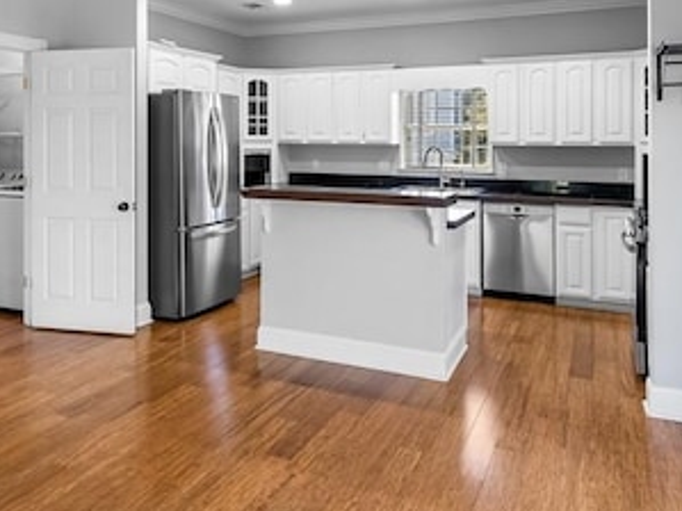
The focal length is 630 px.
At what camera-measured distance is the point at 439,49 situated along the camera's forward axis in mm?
6304

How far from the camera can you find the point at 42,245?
466 cm

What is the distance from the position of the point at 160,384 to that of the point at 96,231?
1452mm

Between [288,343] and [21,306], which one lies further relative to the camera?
[21,306]

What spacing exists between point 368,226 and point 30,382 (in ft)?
7.16

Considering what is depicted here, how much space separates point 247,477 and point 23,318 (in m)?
3.12

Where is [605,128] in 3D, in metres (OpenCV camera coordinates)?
(2.27, -1.12, 5.46)

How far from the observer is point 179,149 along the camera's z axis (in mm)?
4716

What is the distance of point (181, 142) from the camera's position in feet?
15.5

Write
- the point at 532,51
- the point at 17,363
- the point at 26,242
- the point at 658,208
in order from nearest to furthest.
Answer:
the point at 658,208 < the point at 17,363 < the point at 26,242 < the point at 532,51

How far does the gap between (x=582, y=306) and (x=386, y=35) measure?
3.29 metres

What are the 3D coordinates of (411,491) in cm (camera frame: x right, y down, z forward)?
(27, 91, 266)

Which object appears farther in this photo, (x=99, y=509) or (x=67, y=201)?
(x=67, y=201)

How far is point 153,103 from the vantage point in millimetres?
4746

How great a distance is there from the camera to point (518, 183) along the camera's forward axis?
6118mm

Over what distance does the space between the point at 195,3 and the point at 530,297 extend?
4.12 m

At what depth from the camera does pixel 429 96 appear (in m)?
6.43

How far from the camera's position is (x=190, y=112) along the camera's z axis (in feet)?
15.6

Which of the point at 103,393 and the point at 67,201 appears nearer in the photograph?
the point at 103,393

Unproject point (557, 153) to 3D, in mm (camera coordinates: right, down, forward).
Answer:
(2035, -988, 6000)

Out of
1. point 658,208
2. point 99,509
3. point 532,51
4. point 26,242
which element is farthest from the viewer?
point 532,51

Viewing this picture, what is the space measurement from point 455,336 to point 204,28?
4321 mm

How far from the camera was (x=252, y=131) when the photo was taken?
21.7 ft
